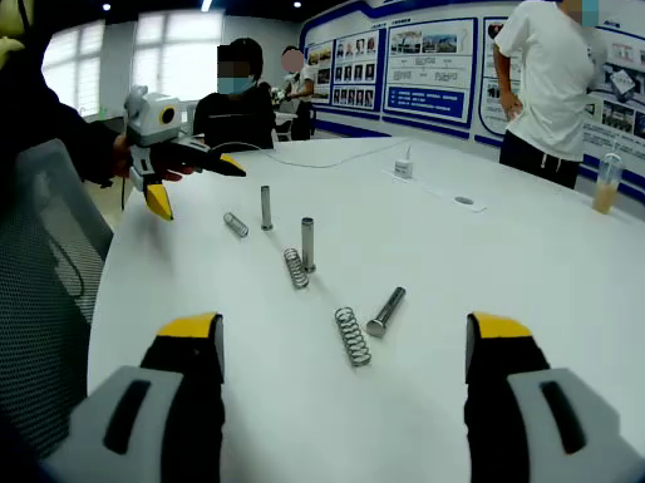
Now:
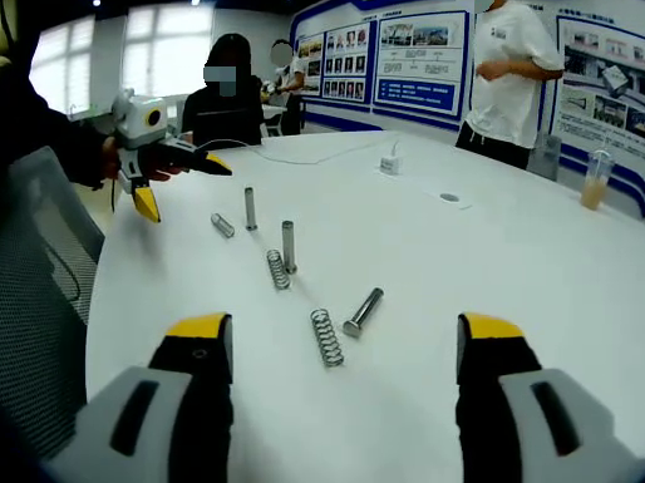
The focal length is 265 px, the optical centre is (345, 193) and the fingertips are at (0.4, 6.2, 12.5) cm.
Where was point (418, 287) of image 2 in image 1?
[438, 287]
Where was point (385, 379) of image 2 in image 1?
[411, 379]
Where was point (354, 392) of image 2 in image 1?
[379, 392]
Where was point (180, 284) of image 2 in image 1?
[190, 283]
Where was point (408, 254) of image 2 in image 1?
[426, 254]
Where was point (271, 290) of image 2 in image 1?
[289, 289]
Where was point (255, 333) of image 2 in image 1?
[272, 332]
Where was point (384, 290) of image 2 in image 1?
[406, 289]
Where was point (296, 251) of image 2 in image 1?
[315, 250]
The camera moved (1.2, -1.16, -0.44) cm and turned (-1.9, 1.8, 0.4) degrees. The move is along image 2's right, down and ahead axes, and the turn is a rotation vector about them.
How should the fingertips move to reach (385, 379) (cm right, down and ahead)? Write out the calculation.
Match in image 1: (411, 379)
Lens distortion: too large to triangulate
Depth ~ 15.8 cm
Right of the camera ~ 2.9 cm
Down from the camera ~ 13.6 cm
From the fingertips = (right, down, depth) - fingertips = (2.9, 13.6, 15.8) - (0.4, 6.2, 12.5) = (2.5, 7.4, 3.3) cm
Would the fingertips close on that exact spot? no
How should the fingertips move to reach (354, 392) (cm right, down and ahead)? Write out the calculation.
Match in image 1: (379, 392)
Lens distortion: too large to triangulate
Depth ~ 14.7 cm
Right of the camera ~ 0.6 cm
Down from the camera ~ 13.9 cm
From the fingertips = (right, down, depth) - fingertips = (0.6, 13.9, 14.7) - (0.4, 6.2, 12.5) = (0.2, 7.7, 2.2) cm
Would the fingertips close on that exact spot? no
